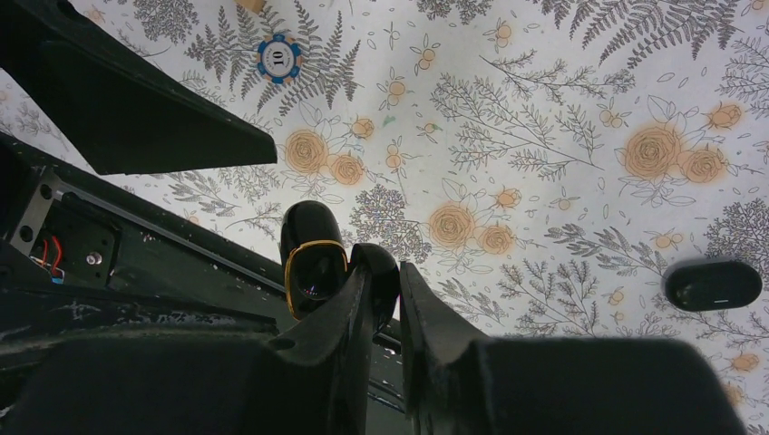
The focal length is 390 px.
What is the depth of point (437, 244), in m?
0.360
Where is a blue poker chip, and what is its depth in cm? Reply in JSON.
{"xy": [278, 58], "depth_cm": 33.3}
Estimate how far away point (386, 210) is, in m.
0.358
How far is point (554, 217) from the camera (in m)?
0.339
